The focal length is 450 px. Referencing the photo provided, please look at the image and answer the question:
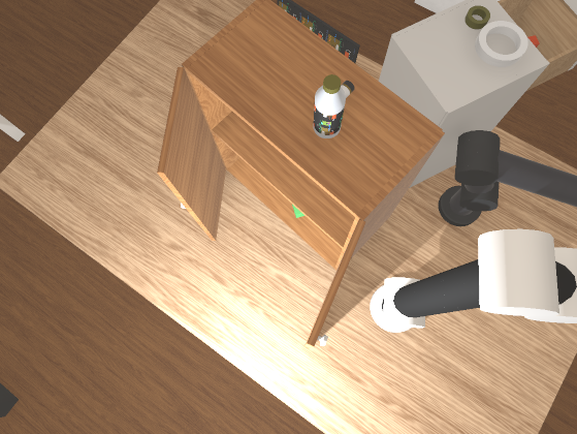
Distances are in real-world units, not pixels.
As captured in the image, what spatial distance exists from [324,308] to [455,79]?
59.8 centimetres

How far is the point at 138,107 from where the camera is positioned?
1.59m

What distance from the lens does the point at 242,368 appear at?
4.352ft

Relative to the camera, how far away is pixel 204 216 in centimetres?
125.9

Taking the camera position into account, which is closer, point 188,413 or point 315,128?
point 315,128

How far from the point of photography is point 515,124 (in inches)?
90.89

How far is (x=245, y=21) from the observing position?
3.226ft

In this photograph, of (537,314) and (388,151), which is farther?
(388,151)

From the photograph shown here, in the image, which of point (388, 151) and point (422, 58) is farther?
point (422, 58)

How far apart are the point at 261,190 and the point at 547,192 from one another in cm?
81.2

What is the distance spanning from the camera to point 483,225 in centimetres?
143.1

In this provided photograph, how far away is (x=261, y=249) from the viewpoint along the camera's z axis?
1427mm

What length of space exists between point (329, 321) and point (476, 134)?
0.67 m

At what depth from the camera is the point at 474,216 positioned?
4.607ft

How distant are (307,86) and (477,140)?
0.45 m

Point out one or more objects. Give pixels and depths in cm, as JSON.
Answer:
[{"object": "bottle", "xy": [328, 107], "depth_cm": 78.7}]

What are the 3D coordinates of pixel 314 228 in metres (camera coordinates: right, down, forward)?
(0.082, 0.038, 1.425)

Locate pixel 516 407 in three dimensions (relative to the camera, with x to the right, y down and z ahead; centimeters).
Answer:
(64.1, 53.5, 127.9)
